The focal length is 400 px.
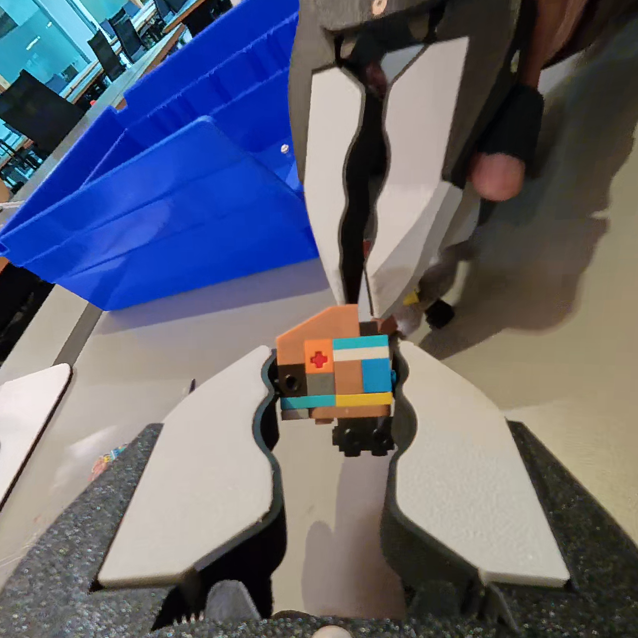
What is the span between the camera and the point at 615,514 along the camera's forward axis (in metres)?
0.107

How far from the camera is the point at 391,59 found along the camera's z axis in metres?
0.195

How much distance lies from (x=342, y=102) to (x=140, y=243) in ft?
0.642

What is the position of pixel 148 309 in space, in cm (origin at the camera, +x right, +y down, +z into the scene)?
(-15.3, -0.3, 37.5)

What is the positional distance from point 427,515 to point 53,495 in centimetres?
28.8

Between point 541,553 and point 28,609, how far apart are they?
7.8 centimetres

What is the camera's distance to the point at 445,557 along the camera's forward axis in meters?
0.059

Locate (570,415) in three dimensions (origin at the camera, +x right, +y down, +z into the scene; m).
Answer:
(0.087, 0.035, 0.132)

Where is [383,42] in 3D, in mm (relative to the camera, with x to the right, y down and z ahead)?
(25, -98, 165)

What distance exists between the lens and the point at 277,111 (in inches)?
16.34

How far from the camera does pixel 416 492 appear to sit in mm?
71

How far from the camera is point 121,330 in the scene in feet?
1.235

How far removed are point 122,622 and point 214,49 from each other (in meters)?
0.437

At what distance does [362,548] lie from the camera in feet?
0.457

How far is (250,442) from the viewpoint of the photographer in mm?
85

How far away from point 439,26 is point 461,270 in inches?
3.79

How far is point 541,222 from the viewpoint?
0.634 feet
